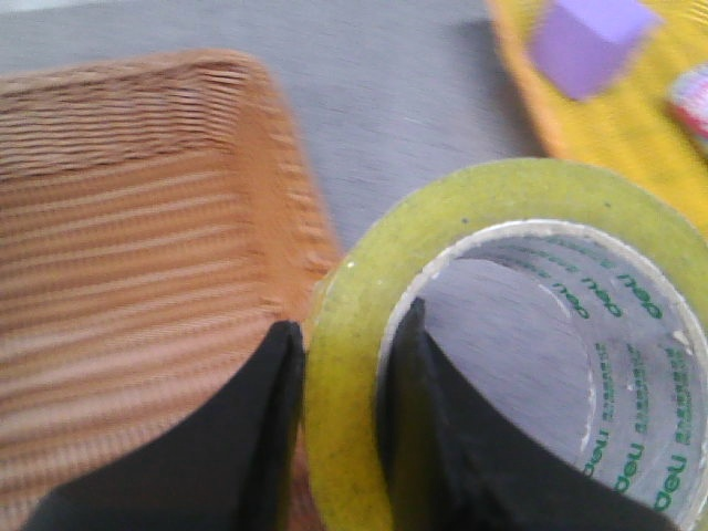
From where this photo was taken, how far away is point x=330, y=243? Approx. 29.7 cm
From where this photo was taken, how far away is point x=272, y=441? Approx. 7.6 cm
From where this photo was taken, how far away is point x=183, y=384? Approx. 30.5 cm
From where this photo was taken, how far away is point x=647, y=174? Approx. 42.2 cm
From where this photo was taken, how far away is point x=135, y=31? Approx. 46.7 cm
